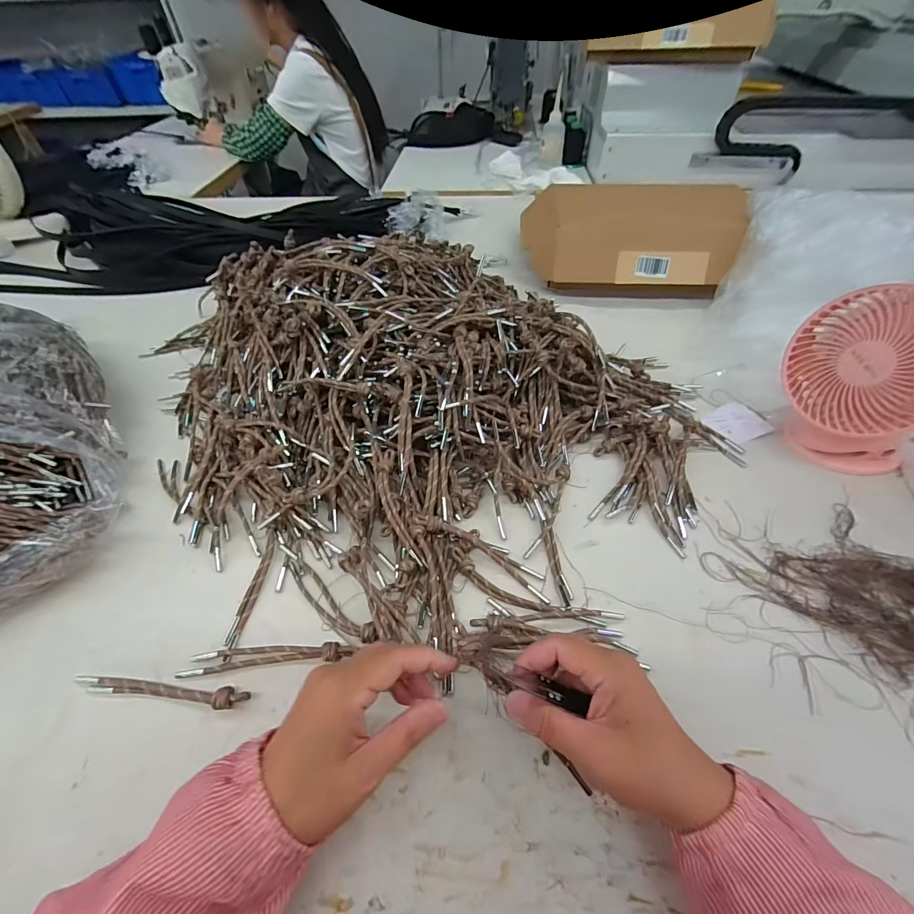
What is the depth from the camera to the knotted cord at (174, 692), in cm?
32.0
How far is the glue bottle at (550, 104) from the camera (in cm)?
103.2
